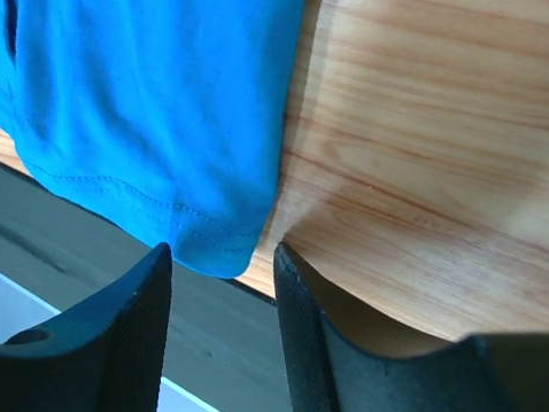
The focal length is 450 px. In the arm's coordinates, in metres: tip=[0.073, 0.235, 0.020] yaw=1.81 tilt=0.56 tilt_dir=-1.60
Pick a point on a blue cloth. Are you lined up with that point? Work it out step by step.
Blue cloth: at (125, 44)
Where the gripper would land: (223, 252)
Offset right in the picture ≈ -0.033 m
Offset up in the picture ≈ 0.065 m
Picture right, in the arm's axes = (cos(yaw), sin(yaw)) = (cos(1.81), sin(1.81)) = (-0.237, 0.972)
Picture up, in the arm's axes = (-sin(yaw), cos(yaw)) = (-0.972, -0.237)
Move = offset right × picture right + offset up × picture up = -0.033 × (-0.237, 0.972) + 0.065 × (-0.972, -0.237) = (-0.055, -0.047) m
New position = tip + move = (0.073, 0.235) + (-0.055, -0.047) = (0.018, 0.188) m
Length of the move = √((-0.055)² + (-0.047)²) = 0.072 m
Lined up (within 0.02 m)? 0.072 ≥ 0.02, so no
